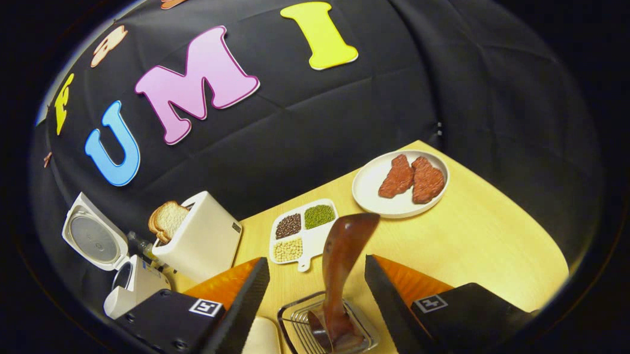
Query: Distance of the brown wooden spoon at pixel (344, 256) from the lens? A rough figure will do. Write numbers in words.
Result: four inches
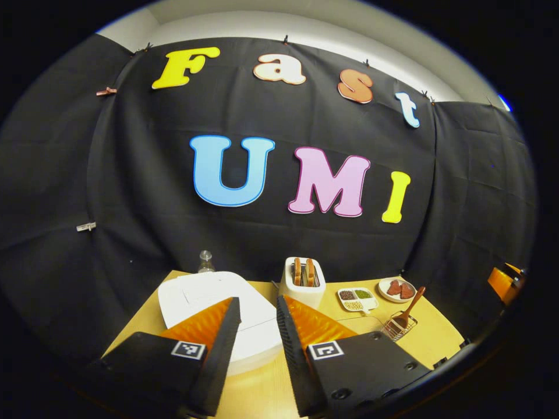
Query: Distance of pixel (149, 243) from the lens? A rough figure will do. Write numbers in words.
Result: twenty-six inches
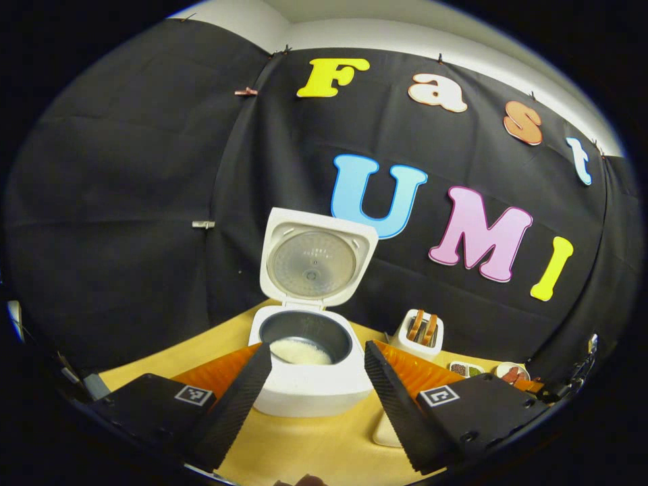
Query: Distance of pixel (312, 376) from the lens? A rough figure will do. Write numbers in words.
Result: ten inches
